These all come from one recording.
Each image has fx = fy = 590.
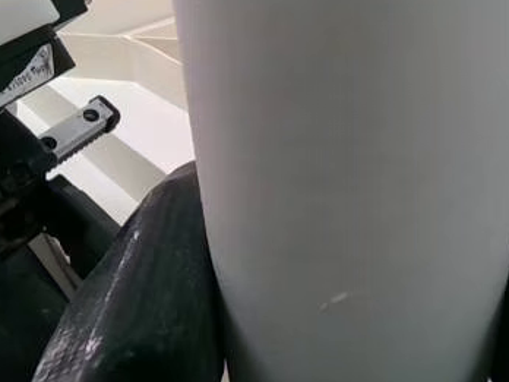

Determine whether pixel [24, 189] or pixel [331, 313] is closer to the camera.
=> pixel [331, 313]
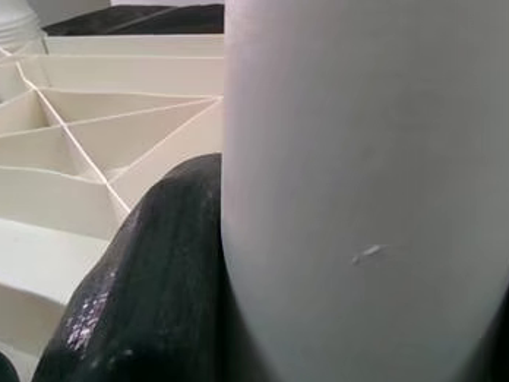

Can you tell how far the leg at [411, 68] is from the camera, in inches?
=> 2.0 in
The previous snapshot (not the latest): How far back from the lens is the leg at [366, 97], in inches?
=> 2.1 in
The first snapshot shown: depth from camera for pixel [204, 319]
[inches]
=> 2.6 in
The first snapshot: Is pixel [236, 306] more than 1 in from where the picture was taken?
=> yes
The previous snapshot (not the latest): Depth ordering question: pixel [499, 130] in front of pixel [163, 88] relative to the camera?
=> yes
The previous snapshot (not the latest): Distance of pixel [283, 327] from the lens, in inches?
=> 2.6 in
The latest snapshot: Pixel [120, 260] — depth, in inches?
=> 2.6 in
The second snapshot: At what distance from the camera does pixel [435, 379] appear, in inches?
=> 2.6 in
